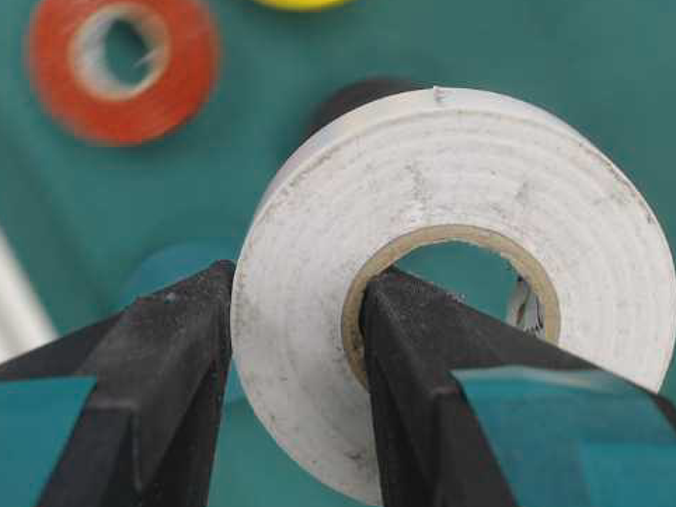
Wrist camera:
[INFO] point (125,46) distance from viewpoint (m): 0.372
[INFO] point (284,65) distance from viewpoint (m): 0.370
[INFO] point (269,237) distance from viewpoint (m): 0.139
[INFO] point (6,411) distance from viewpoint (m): 0.088
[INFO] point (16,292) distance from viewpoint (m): 0.351
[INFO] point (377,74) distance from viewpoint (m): 0.368
